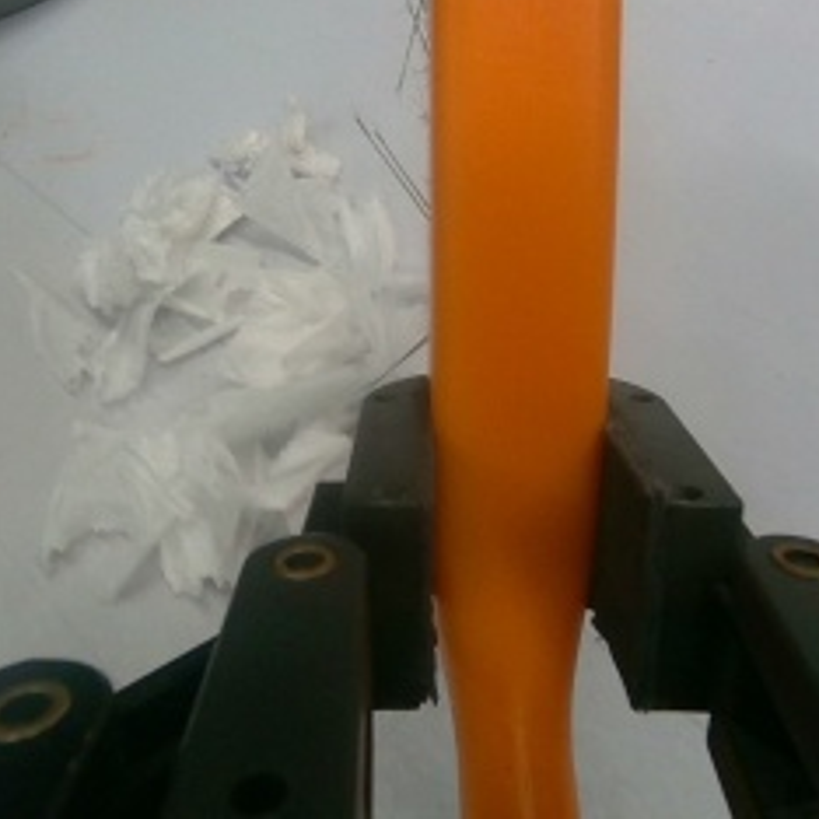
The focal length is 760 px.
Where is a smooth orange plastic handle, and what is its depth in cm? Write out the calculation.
Location: (526, 50)
Endpoints: (435, 399), (603, 399)
Size in pixels = 603 - 435 = 168 px
True size ≈ 2.0 cm
Depth = focal length · true size / size in pixels = 760 · 2.0 / 168 = 9.0 cm
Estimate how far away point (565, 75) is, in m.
0.08
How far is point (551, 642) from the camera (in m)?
0.10
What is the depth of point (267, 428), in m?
0.24
